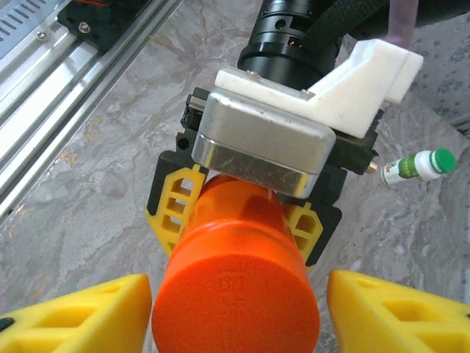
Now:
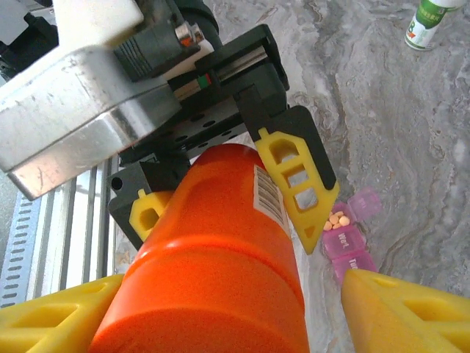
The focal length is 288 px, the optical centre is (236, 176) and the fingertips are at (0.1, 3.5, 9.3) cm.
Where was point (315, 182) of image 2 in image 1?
[304, 255]
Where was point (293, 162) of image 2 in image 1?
[303, 235]
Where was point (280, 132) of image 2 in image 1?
[316, 213]
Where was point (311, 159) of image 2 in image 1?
[315, 242]
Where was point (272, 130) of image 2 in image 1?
[313, 209]
